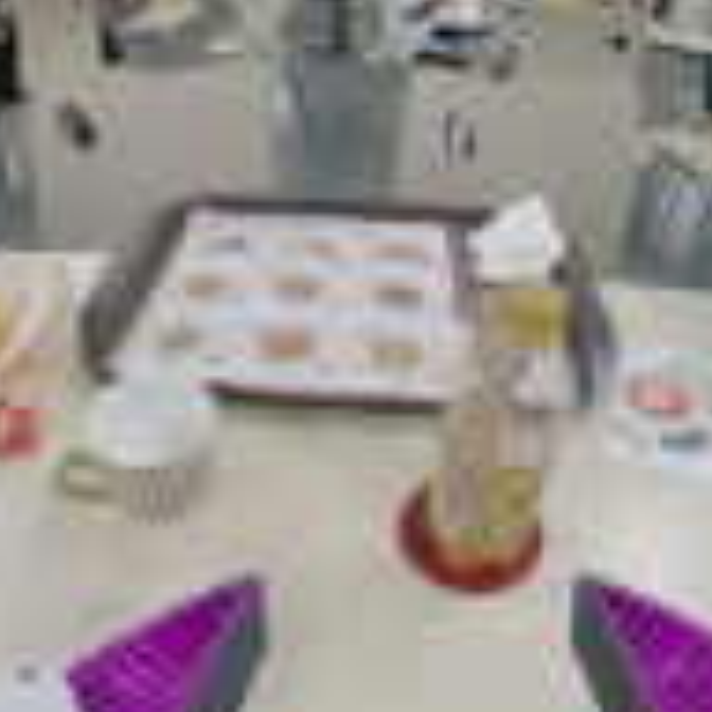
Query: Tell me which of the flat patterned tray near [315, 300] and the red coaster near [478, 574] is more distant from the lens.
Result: flat patterned tray
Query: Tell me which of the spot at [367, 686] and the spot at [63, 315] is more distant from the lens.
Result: spot at [63, 315]
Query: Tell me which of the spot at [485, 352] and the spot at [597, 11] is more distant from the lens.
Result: spot at [597, 11]
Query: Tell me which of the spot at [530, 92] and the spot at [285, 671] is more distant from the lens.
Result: spot at [530, 92]
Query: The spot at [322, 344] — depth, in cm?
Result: 51.0
